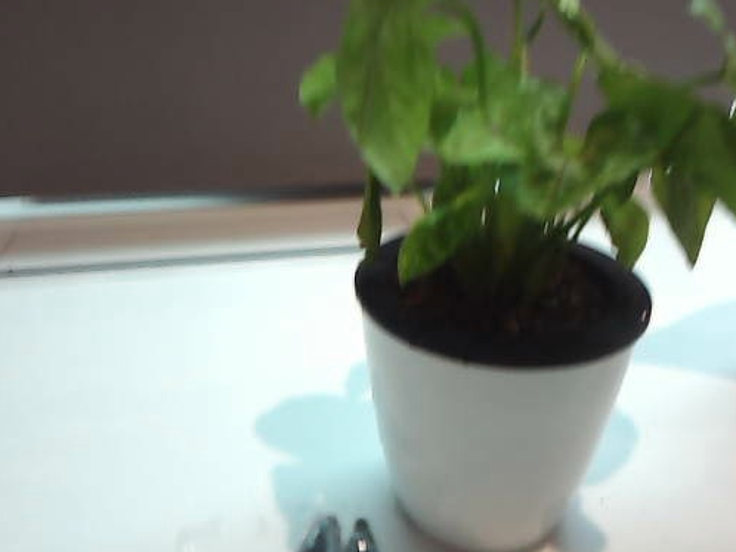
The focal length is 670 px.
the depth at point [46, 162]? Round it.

67cm.

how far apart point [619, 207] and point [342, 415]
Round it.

22cm.

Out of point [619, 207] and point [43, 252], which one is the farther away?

Point [43, 252].

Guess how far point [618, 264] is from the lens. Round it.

30cm.

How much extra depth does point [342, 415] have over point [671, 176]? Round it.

19cm.

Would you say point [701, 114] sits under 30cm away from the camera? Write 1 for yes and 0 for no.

1

